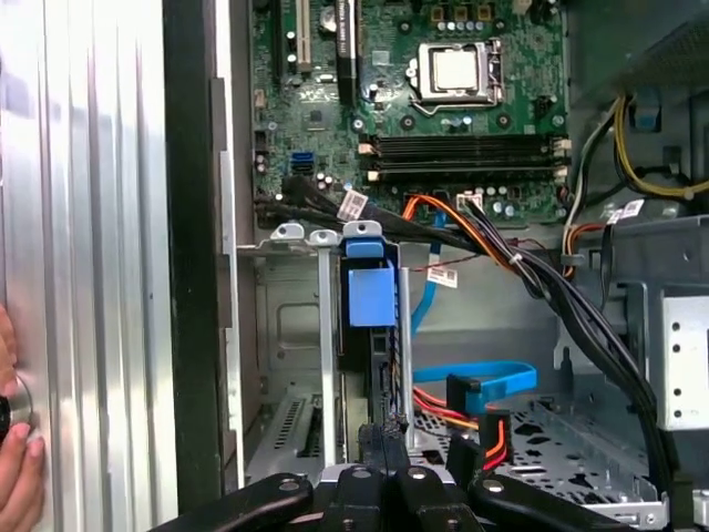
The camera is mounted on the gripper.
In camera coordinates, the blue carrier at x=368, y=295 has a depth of 20.0 cm.
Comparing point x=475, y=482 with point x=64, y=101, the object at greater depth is point x=64, y=101.
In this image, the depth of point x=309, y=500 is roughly 10.5 cm.
